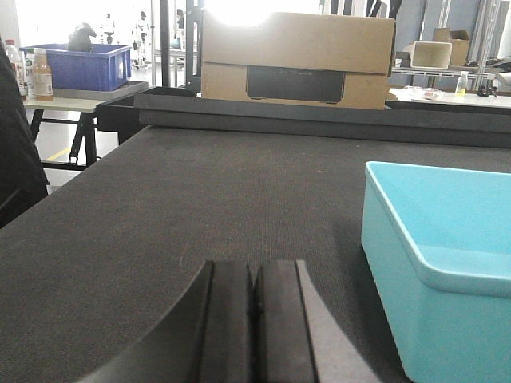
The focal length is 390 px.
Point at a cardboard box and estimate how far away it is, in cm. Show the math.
Location: (298, 58)
Opposite edges: (204, 53), (390, 64)
Size in pixels = √((390 - 204)² + (64 - 53)²) = 186 px
Real size ≈ 46.6 cm
Depth = focal length × real size / size in pixels = 390 × 46.6 / 186 = 97.7 cm
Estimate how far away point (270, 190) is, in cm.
63.8
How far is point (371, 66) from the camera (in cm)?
98.4
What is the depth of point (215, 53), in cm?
98.7
